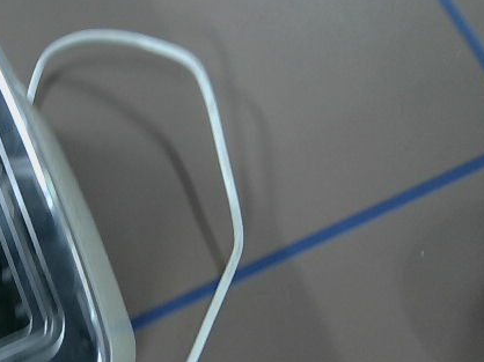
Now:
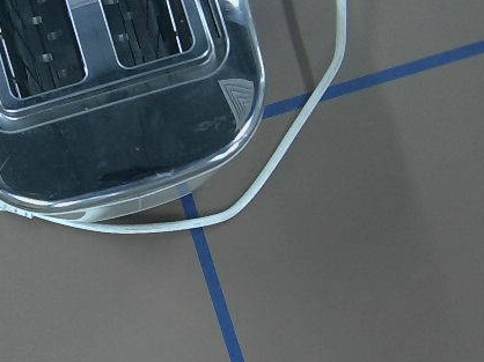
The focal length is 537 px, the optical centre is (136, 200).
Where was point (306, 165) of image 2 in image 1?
[229, 353]
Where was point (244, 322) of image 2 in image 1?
out of view
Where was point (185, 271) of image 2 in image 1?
out of view
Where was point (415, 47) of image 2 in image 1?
[318, 217]
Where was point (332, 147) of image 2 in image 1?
[253, 330]
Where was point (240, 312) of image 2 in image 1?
out of view
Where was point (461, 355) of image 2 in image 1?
out of view
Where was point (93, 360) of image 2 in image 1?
out of view
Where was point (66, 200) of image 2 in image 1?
out of view
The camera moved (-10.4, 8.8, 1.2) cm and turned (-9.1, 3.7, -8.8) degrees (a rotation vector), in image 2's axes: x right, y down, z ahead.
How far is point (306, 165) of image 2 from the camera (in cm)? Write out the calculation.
Match in image 1: (229, 353)
Lens distortion: small
Without the rotation = (229, 353) rotated by (9.1, -3.7, 8.8) degrees = (174, 273)
Disparity in x = 174 − 306 = -132 px
Pixels from centre = 174 − 136 = 38 px
Depth = (focal length × move right − pixels from centre × move ahead) ÷ disparity = (537 × (-10.4) − 38 × 1.2) ÷ (-132) = (-5584.8 − 45.6) ÷ (-132) = -5630.4 ÷ (-132) = 42.7 cm
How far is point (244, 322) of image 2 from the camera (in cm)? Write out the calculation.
Match in image 1: out of view, so can't triangulate
Estimated depth ≈ 42.3 cm
